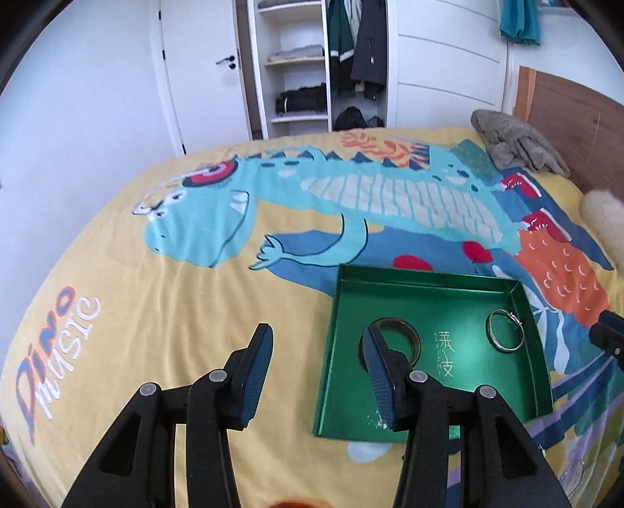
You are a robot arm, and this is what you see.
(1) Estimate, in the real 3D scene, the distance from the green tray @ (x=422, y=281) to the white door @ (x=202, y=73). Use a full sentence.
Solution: A straight line from the green tray @ (x=422, y=281) to the white door @ (x=202, y=73) would be 2074 mm long.
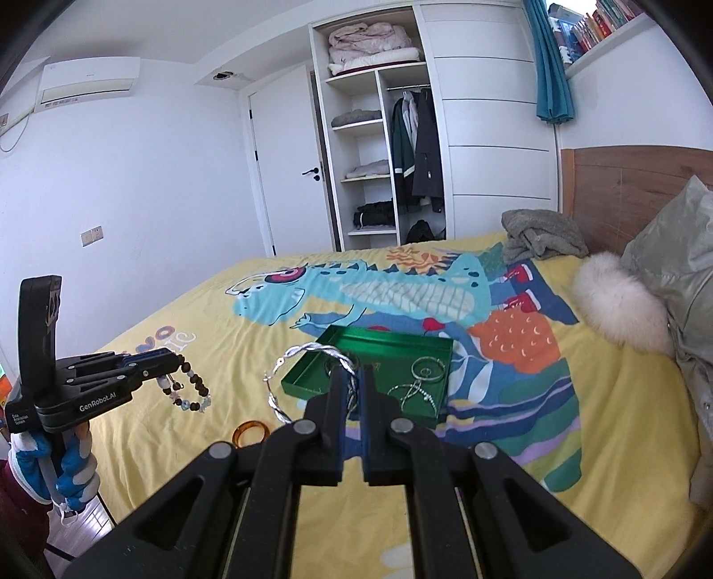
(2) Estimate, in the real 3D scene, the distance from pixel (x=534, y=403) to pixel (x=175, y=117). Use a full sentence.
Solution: A straight line from pixel (x=534, y=403) to pixel (x=175, y=117) would be 2689 mm long.
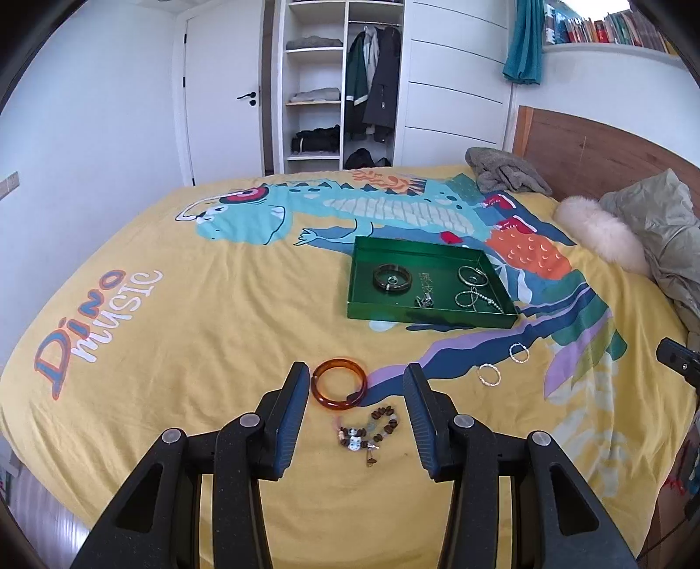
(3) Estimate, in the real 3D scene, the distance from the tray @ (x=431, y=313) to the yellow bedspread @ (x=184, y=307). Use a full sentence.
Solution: A straight line from the tray @ (x=431, y=313) to the yellow bedspread @ (x=184, y=307) would be 444 mm long.
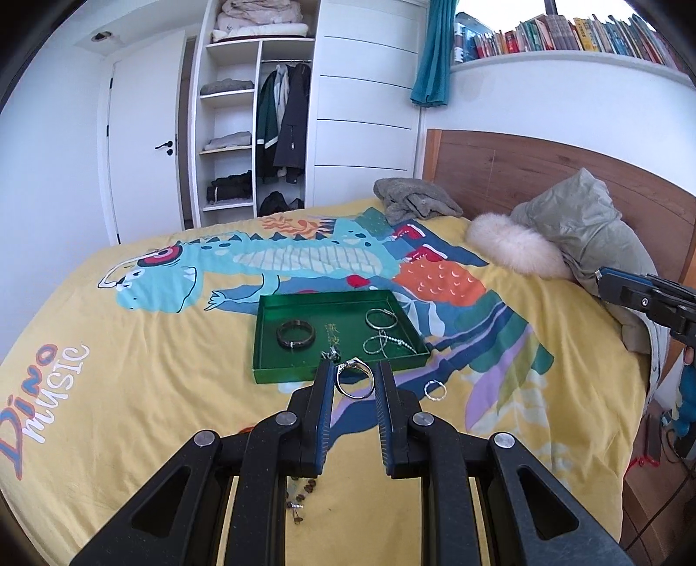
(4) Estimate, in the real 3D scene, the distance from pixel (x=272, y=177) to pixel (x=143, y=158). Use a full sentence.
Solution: A straight line from pixel (x=272, y=177) to pixel (x=143, y=158) would be 1140 mm long.
